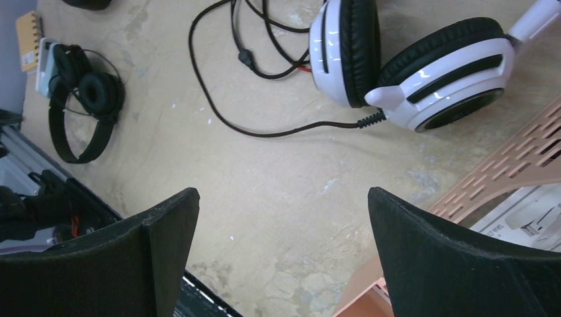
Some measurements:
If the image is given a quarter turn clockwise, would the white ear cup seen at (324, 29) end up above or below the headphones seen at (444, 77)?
above
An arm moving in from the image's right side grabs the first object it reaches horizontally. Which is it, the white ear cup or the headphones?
the headphones
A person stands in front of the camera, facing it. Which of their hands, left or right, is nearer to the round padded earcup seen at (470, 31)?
left
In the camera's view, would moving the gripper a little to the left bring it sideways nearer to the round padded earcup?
no
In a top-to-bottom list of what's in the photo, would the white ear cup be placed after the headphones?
no
